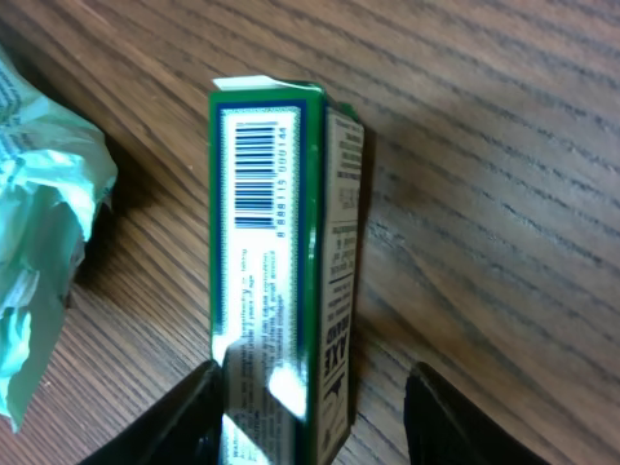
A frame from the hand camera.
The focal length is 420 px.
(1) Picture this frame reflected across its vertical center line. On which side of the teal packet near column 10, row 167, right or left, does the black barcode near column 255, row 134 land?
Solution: left
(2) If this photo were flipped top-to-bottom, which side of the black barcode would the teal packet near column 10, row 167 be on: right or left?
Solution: left
